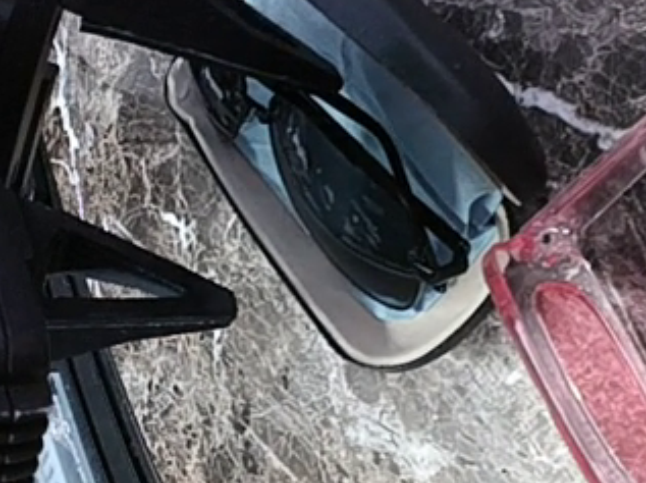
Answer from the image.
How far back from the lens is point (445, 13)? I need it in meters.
0.202 meters
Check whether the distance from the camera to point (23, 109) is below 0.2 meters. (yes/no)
Yes
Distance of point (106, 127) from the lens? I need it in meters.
0.357 meters
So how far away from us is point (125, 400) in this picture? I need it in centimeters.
32.0 centimeters
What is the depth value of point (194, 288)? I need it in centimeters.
21.4 centimeters
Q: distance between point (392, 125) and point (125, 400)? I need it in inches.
8.4 inches
